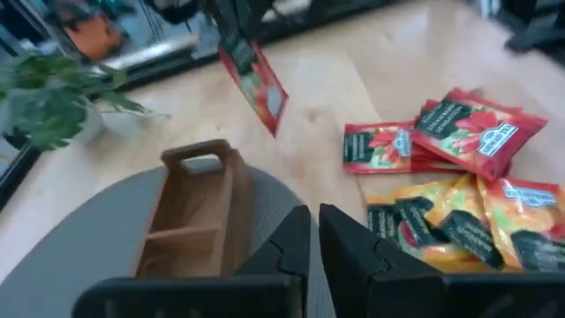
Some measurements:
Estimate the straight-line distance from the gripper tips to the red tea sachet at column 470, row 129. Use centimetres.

19.5 centimetres

